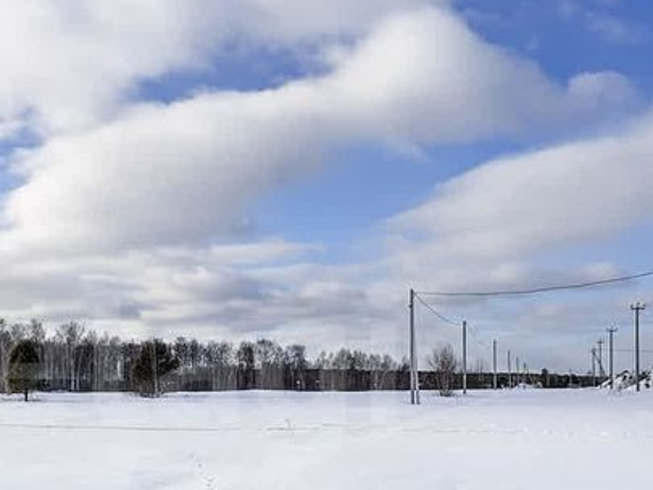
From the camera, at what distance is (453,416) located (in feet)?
107

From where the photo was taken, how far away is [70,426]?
2611 cm

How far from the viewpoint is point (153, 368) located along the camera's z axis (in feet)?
208

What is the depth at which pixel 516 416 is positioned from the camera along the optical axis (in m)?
33.4

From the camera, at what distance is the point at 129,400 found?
4903 centimetres

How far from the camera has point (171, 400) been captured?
48518 millimetres
